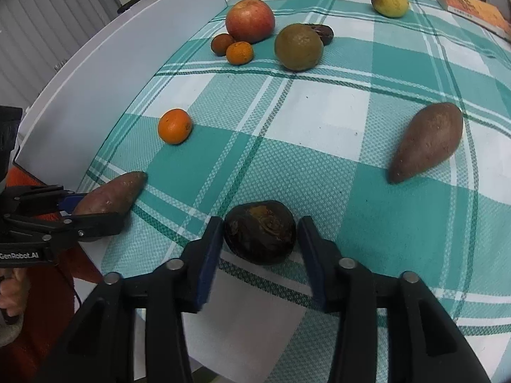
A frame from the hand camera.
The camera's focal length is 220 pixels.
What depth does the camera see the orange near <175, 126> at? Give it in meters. 0.177m
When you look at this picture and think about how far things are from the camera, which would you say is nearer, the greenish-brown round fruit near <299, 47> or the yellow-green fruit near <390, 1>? the greenish-brown round fruit
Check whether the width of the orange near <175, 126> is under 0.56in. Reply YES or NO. NO
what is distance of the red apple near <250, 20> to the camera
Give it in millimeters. 226mm
